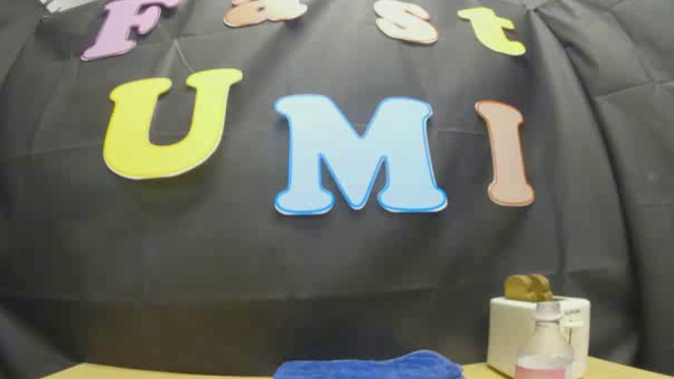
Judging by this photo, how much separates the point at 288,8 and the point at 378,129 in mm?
575

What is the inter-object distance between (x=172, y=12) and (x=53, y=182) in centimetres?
70.1

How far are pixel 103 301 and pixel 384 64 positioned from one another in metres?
0.948

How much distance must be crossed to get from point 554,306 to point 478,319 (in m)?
0.464

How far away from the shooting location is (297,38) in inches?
36.13

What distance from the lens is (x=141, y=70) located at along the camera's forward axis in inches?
33.79

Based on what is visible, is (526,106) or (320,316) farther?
(526,106)

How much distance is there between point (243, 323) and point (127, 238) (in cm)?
33.5

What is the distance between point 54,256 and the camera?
64.6cm

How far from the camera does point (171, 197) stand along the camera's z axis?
2.369 feet

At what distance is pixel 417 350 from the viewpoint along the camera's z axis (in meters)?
0.673

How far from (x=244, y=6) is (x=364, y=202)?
828 mm

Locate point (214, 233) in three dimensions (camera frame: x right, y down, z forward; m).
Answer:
(-0.255, 0.097, 0.708)

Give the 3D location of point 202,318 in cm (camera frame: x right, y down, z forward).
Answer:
(-28.1, 29.3, 65.3)

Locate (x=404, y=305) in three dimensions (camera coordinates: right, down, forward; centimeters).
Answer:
(14.4, 27.1, 69.8)

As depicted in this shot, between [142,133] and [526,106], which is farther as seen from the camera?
[526,106]

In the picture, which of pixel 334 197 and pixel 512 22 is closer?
pixel 334 197

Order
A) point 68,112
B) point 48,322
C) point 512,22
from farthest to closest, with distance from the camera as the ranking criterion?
point 512,22 → point 68,112 → point 48,322

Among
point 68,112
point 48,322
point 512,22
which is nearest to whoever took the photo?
point 48,322

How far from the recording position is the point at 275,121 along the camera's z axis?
80.7cm

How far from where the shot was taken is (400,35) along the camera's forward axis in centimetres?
95.1

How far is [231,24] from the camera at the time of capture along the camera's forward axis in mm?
954

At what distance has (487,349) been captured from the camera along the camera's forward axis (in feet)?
2.240
